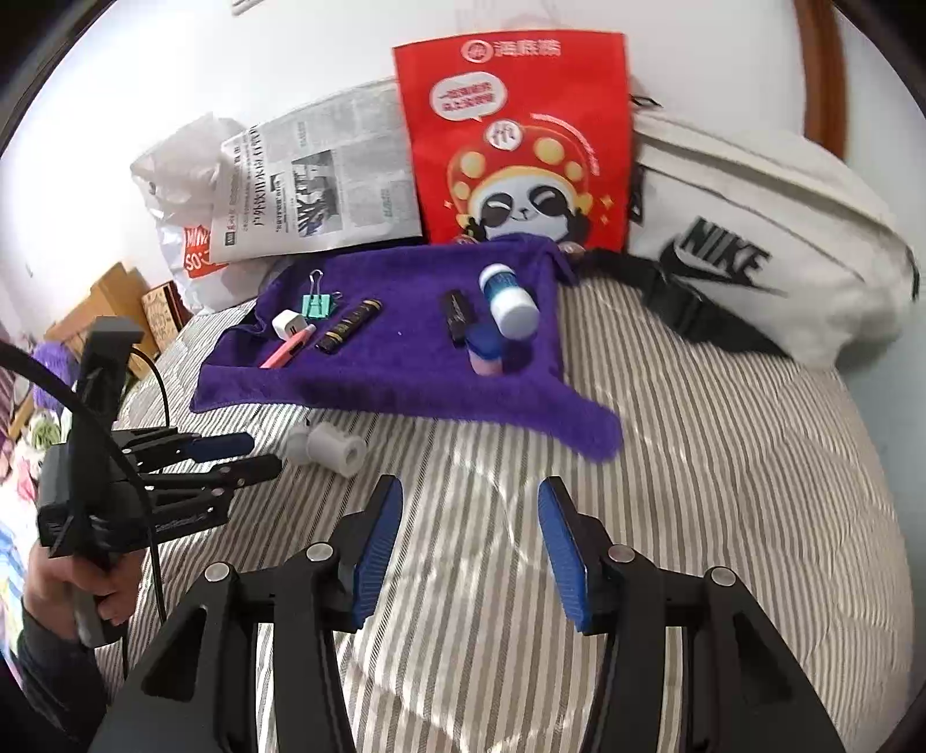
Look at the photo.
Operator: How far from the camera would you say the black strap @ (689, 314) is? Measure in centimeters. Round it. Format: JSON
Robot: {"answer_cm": 26}
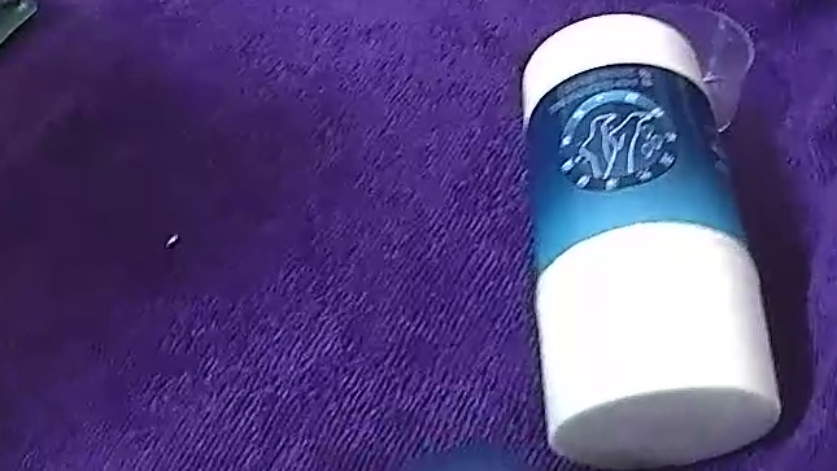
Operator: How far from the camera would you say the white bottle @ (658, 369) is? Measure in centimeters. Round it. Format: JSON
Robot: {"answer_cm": 10}
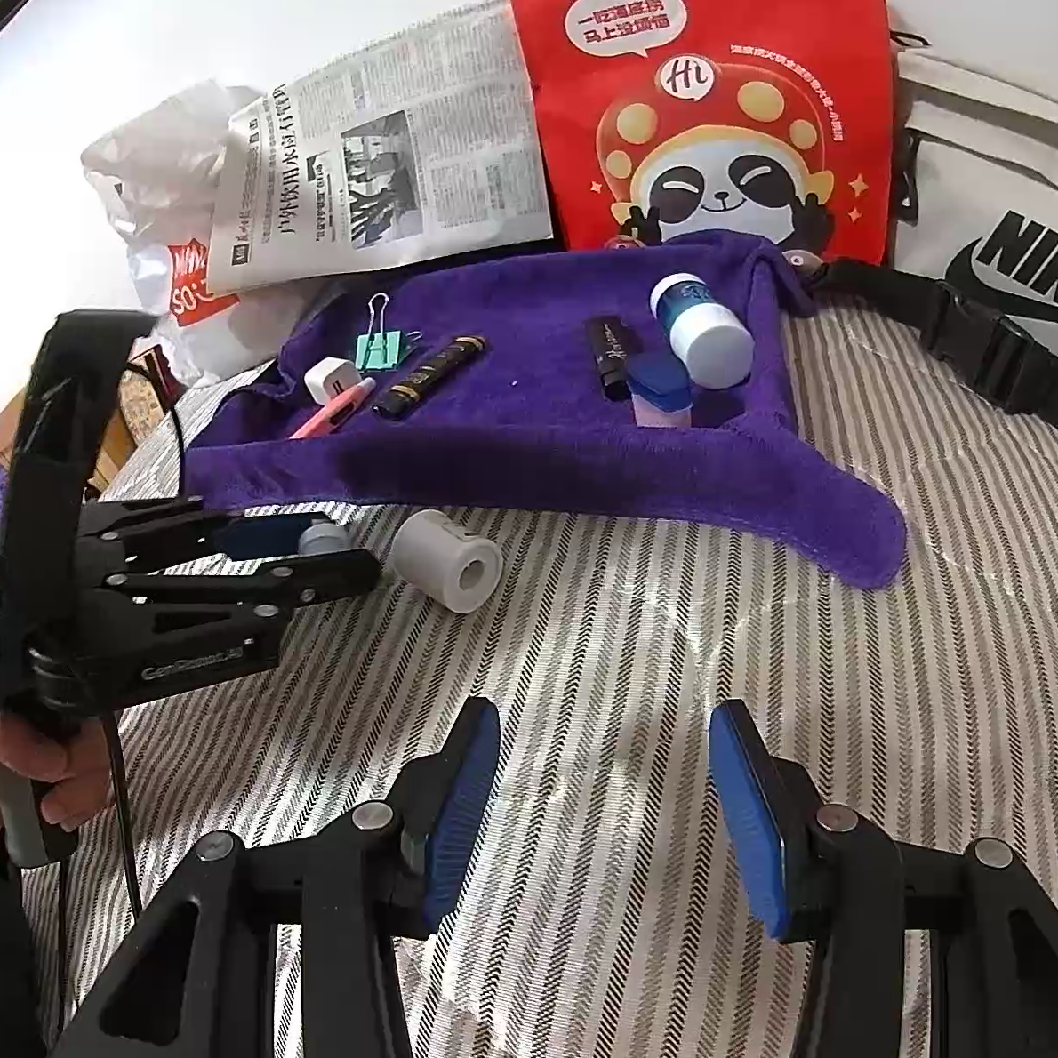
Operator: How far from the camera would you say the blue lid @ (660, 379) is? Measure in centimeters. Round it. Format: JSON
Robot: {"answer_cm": 20}
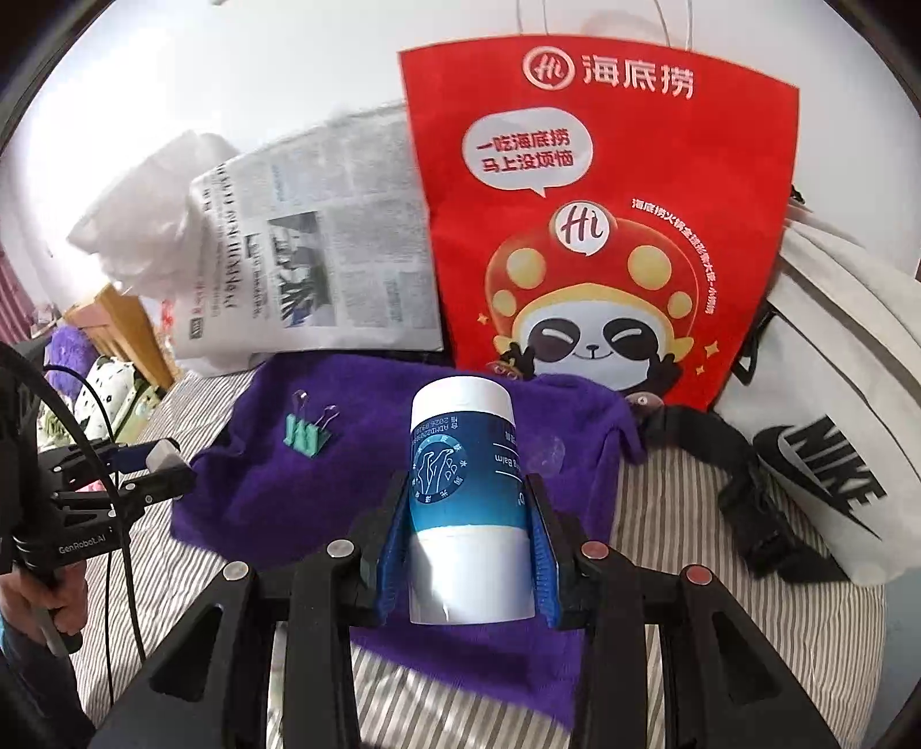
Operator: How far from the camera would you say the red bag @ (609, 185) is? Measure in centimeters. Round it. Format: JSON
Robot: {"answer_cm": 16}
